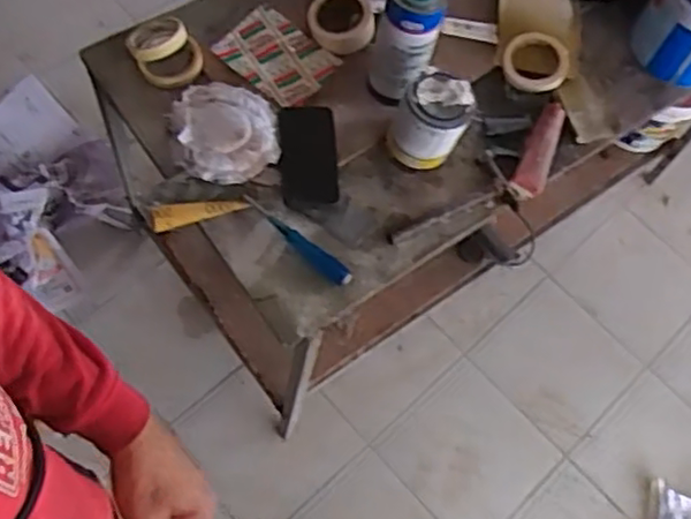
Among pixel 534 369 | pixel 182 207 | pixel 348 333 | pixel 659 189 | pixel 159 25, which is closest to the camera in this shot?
pixel 182 207

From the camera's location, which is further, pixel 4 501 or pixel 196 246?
pixel 196 246

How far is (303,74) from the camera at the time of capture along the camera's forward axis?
116.0 centimetres

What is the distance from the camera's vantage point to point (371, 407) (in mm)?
1560

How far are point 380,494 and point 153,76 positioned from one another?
922 millimetres

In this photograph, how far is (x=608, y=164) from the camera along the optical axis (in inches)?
67.59

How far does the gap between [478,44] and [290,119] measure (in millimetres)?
361

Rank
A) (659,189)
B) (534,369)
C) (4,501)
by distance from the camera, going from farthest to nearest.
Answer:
1. (659,189)
2. (534,369)
3. (4,501)

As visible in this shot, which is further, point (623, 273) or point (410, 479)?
point (623, 273)

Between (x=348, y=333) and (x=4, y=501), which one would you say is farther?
(x=348, y=333)

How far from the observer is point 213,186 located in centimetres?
105.8

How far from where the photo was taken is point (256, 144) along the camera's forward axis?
107.0 centimetres

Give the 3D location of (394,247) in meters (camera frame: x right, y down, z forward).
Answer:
(0.070, -0.017, 1.051)

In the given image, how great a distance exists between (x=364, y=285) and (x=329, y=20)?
44.5cm

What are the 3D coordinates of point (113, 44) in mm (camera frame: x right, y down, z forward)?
(-361, -334, 1138)

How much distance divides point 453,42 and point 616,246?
2.679ft

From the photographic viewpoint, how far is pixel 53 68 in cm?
179.7

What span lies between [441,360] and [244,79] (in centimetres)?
79.3

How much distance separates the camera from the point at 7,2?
6.263ft

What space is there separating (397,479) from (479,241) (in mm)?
520

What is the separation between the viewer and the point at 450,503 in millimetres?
1507

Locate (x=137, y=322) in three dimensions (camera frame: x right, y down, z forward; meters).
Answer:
(-0.454, 0.137, 1.598)

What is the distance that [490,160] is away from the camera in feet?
3.676
